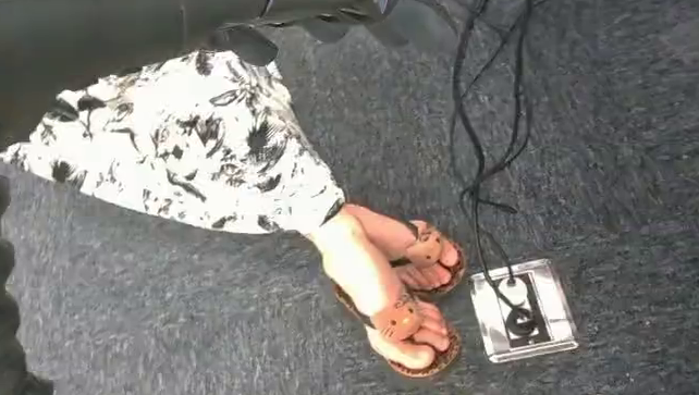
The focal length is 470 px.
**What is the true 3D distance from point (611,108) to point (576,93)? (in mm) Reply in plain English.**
distance from point (611,108) to point (576,93) is roughly 56 mm

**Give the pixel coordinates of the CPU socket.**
I can't spot any CPU socket.

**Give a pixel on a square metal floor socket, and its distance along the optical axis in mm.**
(523,309), 653 mm

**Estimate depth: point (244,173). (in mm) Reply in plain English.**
Measured from the camera, point (244,173) is 571 mm away.

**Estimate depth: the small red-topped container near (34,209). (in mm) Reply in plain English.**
I can't see the small red-topped container here.

